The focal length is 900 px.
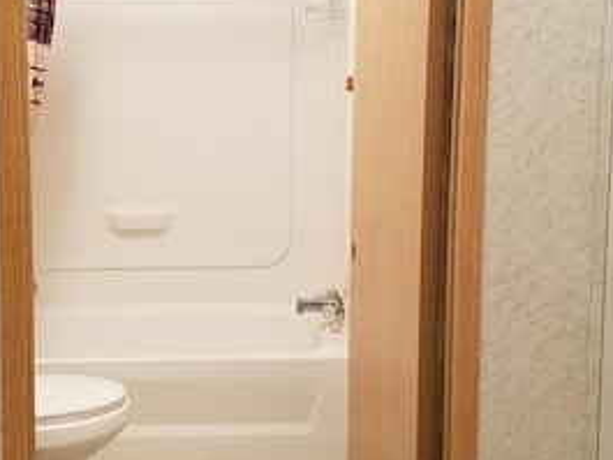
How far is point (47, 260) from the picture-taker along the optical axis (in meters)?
3.75

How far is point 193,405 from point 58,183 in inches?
43.4

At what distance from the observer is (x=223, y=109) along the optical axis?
374 centimetres

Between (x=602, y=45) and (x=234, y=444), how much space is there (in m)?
2.22

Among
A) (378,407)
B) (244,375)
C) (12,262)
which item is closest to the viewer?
(12,262)

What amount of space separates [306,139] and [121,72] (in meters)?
0.83

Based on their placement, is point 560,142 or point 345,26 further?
point 345,26

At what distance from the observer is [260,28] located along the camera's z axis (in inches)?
145

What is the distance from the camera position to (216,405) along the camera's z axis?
11.1 feet

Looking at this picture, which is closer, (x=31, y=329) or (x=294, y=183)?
(x=31, y=329)

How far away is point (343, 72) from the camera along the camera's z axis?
12.0ft

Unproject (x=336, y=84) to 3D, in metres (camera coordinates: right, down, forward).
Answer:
(0.12, -0.61, 3.72)

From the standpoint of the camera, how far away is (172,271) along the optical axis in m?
3.84

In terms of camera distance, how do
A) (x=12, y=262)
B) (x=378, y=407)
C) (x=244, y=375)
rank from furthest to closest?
1. (x=244, y=375)
2. (x=378, y=407)
3. (x=12, y=262)

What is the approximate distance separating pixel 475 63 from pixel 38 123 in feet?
8.29

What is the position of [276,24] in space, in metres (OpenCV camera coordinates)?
(-0.13, -0.86, 3.69)

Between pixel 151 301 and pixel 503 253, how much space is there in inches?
95.3

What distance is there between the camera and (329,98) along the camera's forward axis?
3.76 meters

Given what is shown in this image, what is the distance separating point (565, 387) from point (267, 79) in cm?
228

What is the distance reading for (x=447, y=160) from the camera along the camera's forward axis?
5.85ft

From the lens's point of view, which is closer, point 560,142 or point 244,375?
point 560,142

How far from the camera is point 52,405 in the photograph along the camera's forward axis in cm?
265

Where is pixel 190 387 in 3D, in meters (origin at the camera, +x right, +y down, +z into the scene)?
(-0.43, 0.57, 3.35)
